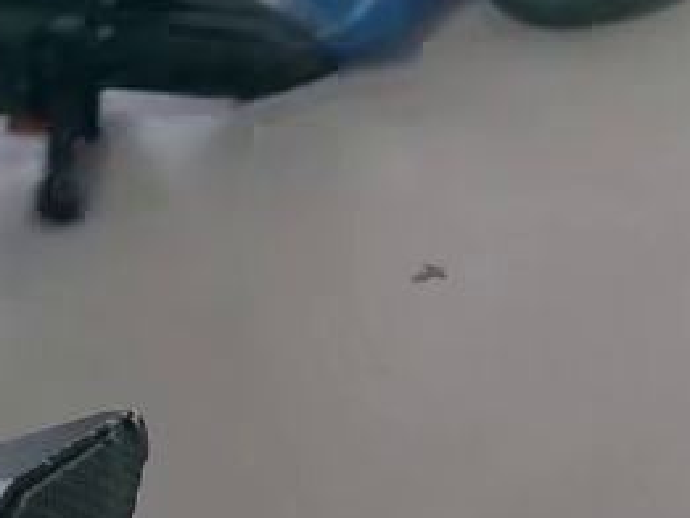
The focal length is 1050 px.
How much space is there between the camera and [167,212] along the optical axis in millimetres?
294

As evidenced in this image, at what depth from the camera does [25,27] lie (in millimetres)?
298

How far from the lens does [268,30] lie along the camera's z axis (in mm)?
331

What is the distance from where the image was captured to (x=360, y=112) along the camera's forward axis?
12.55 inches

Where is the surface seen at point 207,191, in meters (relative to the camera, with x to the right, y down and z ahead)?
(-0.038, -0.018, 0.300)

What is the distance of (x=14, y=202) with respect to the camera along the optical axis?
31.2cm

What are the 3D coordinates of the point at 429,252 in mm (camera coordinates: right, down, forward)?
(21, -1, 260)

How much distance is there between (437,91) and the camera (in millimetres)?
322

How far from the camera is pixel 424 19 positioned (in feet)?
1.176

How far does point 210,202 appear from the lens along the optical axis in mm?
295

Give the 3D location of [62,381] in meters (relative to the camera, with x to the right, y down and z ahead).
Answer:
(-0.066, 0.029, 0.248)

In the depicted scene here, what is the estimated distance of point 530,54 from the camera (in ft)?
1.085
